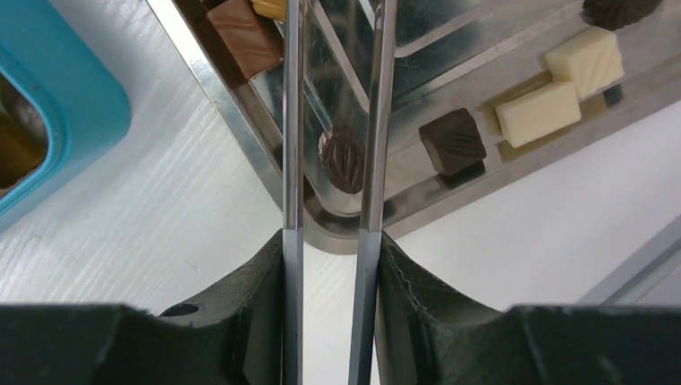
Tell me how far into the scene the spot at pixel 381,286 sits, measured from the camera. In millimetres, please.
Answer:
102 millimetres
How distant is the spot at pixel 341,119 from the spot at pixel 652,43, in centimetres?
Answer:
16.3 centimetres
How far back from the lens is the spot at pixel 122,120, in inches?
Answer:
7.4 inches
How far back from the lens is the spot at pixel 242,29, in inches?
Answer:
6.7 inches
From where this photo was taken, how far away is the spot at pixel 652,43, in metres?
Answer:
0.197 metres
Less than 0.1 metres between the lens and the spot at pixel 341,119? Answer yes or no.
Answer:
No
